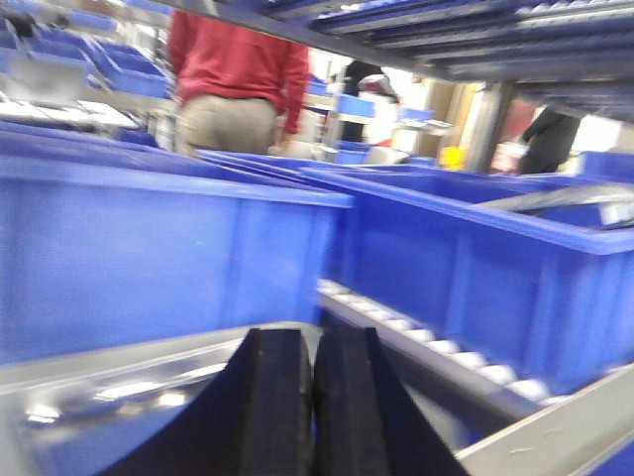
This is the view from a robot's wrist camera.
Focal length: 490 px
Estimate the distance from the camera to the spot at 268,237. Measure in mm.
564 millimetres

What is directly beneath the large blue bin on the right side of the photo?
A track with small white rollers

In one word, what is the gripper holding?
Nothing

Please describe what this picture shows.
The picture shows dark gripper fingers in front of blue plastic bins on metal racks with rollers, with a person in a red top and khaki trousers in the background.

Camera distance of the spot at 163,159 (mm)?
784 millimetres

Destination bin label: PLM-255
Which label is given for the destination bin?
PLM-255

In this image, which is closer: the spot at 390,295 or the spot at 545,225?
the spot at 545,225

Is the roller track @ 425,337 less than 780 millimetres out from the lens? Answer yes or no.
yes

